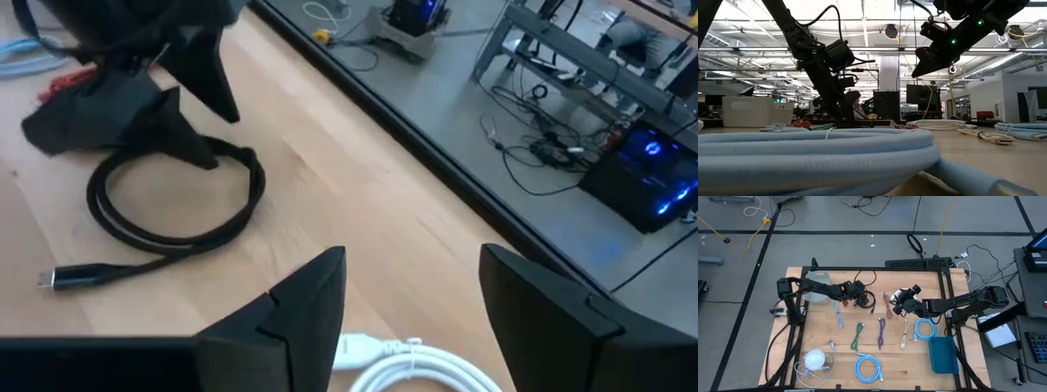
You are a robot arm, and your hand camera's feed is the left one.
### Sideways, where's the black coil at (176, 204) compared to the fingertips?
Left: 15.6cm.

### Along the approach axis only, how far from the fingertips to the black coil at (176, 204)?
15.9cm.

